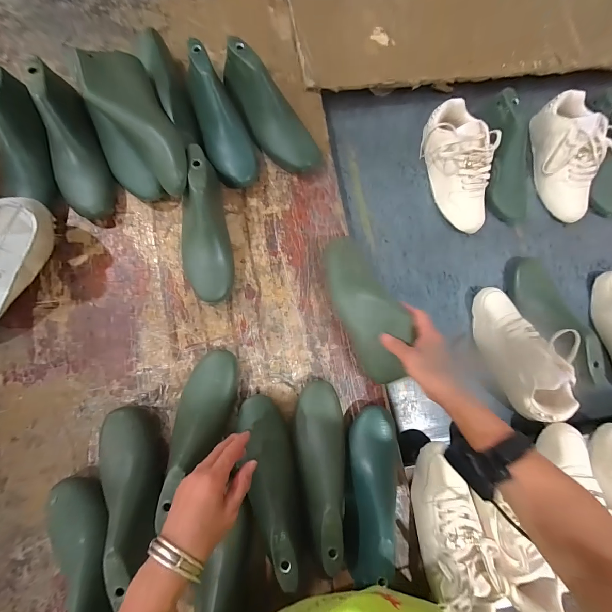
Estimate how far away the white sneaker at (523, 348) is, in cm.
55.9
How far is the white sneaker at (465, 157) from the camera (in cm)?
60.6
